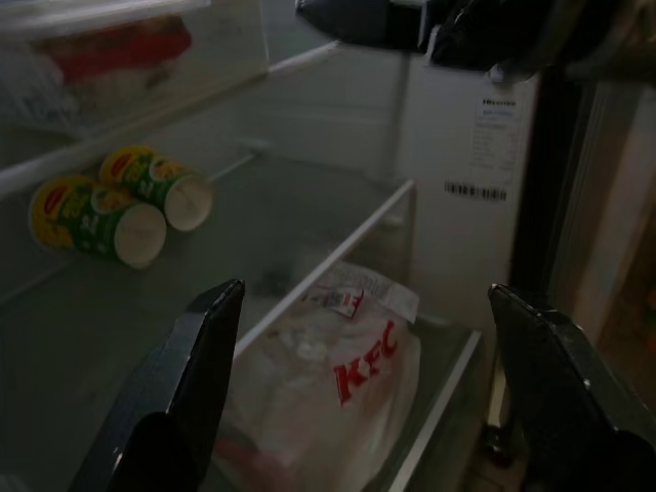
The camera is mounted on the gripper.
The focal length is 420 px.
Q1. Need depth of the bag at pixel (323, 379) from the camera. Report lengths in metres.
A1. I'd say 0.415 m.

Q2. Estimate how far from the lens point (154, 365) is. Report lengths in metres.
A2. It's about 0.073 m away.

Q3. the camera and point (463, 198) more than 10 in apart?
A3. Yes

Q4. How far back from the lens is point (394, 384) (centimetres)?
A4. Looks like 45.8 cm.

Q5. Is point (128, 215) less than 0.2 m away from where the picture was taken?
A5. No

